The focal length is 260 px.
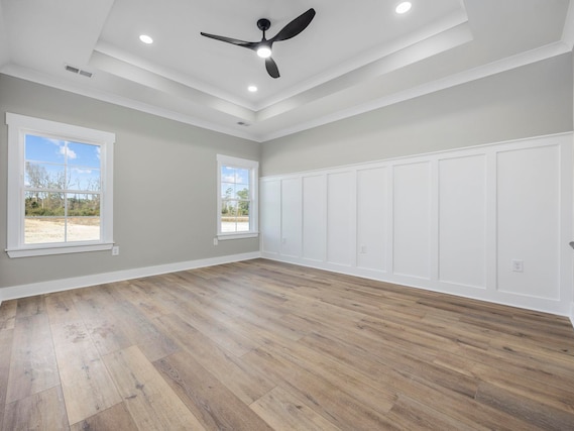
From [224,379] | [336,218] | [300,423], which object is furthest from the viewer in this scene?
[336,218]

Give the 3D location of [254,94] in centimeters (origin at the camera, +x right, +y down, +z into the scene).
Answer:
(-54, -198, 426)

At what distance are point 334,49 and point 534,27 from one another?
6.00ft

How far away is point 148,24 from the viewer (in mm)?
2642

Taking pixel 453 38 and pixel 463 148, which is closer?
pixel 453 38

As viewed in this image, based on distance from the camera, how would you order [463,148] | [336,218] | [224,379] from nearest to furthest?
[224,379] → [463,148] → [336,218]

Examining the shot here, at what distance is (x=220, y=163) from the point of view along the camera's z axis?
16.3ft

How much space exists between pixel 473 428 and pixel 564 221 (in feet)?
8.29

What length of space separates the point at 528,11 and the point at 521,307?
2.78 meters

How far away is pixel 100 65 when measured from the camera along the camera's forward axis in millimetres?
2968

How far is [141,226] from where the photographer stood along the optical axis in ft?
12.9

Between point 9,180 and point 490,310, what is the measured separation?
17.9 feet

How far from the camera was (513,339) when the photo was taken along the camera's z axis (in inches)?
85.9

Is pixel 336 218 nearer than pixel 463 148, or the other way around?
pixel 463 148

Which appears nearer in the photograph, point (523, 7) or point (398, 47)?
point (523, 7)

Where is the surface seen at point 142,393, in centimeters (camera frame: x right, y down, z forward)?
(-81, 99, 142)

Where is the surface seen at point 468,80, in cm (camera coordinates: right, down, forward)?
(214, -160, 322)

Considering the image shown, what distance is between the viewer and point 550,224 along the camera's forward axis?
9.15ft

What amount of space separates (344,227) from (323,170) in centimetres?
108

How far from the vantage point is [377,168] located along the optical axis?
3.97 m

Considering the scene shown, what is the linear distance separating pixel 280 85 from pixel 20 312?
4177 millimetres

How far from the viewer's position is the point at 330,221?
4.54 m

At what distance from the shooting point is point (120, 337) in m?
2.04
